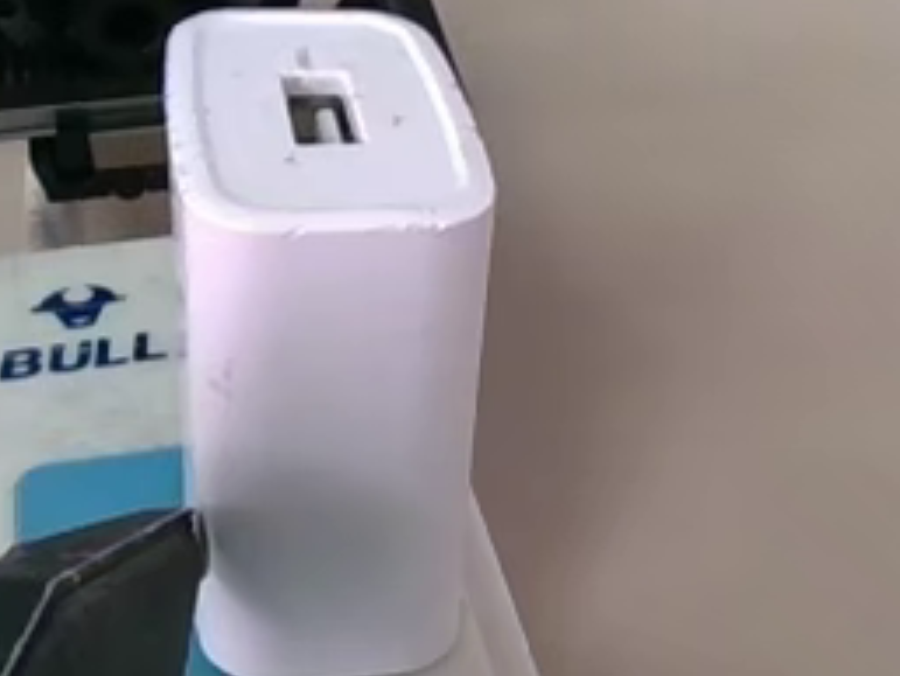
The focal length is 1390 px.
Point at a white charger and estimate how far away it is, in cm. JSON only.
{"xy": [330, 169], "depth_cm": 11.3}
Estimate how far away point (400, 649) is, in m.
0.13
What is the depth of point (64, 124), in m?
0.22
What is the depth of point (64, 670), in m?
0.07
